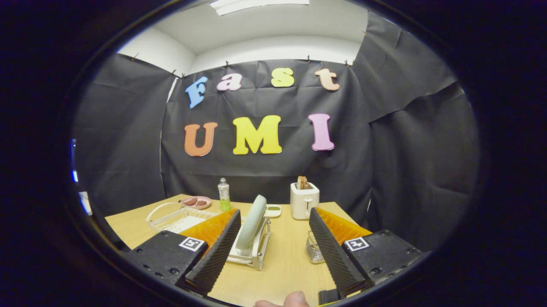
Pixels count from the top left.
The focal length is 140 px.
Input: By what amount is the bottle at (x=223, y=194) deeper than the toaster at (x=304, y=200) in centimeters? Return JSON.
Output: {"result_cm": 9.7}
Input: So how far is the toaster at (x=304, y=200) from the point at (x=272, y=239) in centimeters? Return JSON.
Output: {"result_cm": 24.6}
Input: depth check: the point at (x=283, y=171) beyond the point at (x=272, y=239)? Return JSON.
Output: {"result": true}
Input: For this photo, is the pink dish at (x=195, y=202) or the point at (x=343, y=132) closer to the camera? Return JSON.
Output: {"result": "pink dish at (x=195, y=202)"}
